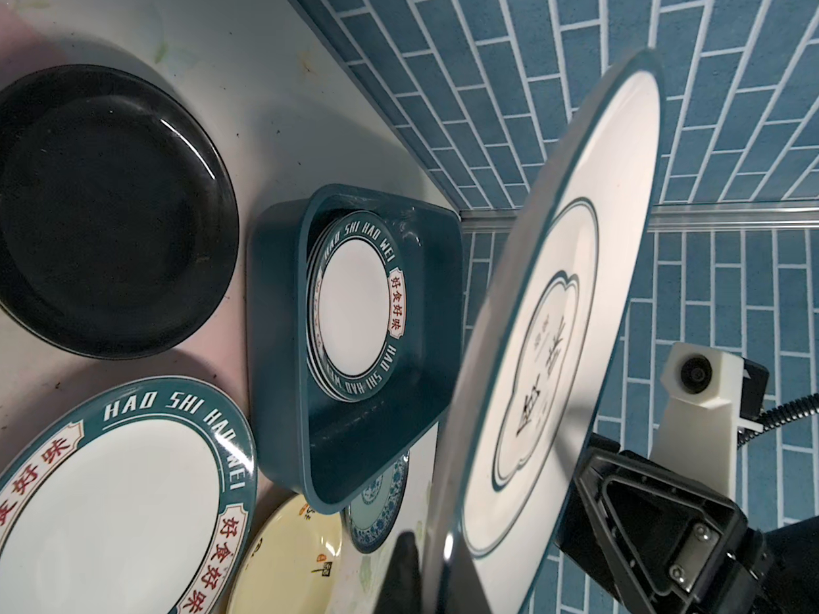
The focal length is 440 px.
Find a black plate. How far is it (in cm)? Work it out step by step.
Position in the image: (95, 190)
Edges: (2, 307), (192, 117)
Span in pixels = √((192 − 2)² + (307 − 117)²) = 269 px
Physical span ≈ 14.1 cm
Distance = focal length × physical span ÷ span in pixels = 440 × 14.1 ÷ 269 = 23.1 cm
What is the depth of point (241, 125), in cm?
34.2
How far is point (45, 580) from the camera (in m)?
0.232
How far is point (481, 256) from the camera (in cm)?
86.7
